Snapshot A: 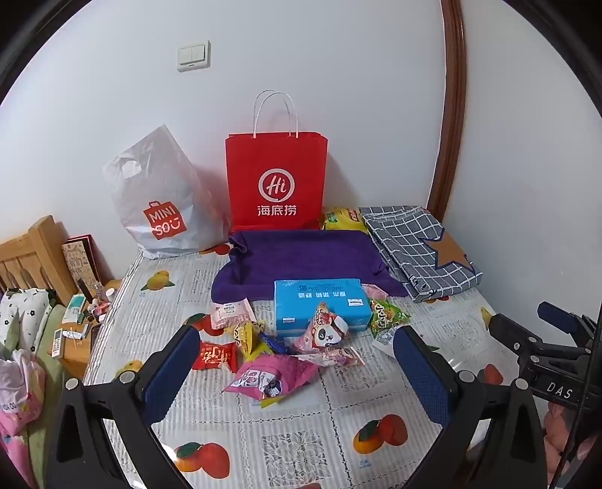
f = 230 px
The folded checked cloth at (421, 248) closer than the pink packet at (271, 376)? no
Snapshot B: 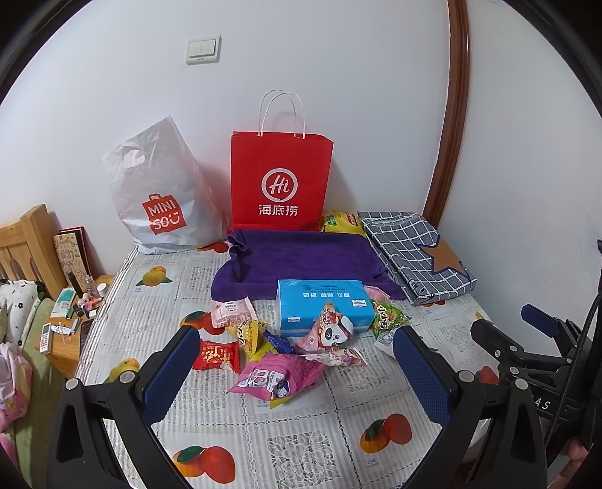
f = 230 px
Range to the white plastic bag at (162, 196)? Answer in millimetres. roughly 421mm
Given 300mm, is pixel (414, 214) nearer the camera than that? no
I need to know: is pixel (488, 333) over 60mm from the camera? yes
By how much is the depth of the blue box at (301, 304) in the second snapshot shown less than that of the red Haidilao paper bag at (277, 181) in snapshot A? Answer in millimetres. 161mm
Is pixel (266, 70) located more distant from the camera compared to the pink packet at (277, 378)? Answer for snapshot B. yes
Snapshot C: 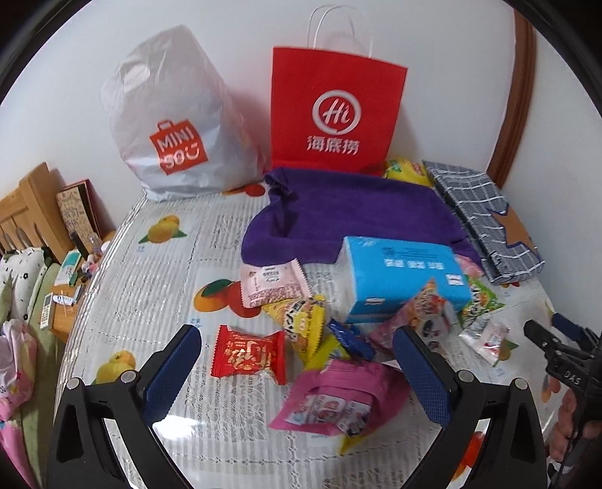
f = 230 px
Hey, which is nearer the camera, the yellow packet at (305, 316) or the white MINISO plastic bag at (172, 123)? the yellow packet
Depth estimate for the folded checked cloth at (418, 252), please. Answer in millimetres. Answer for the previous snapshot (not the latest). roughly 593mm
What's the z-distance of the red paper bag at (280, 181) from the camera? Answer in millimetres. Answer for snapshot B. roughly 515mm
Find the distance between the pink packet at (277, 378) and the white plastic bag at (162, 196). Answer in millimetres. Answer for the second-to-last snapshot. roughly 421mm
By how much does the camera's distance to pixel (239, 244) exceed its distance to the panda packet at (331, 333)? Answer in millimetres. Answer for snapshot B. roughly 216mm
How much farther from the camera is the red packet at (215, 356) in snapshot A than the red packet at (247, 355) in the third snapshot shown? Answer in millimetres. 116mm
